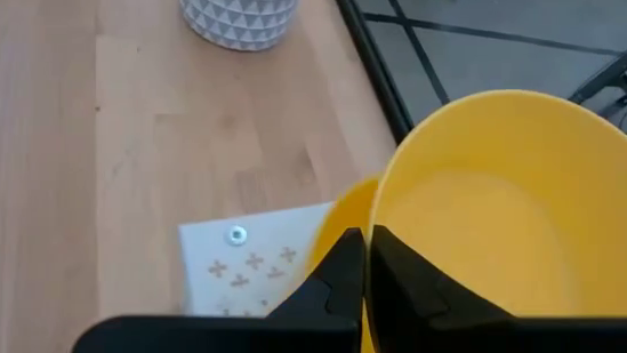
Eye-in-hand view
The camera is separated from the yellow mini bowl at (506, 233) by 0.153 m.
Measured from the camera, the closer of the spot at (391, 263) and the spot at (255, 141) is the spot at (391, 263).
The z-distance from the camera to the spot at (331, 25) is 0.503 m.
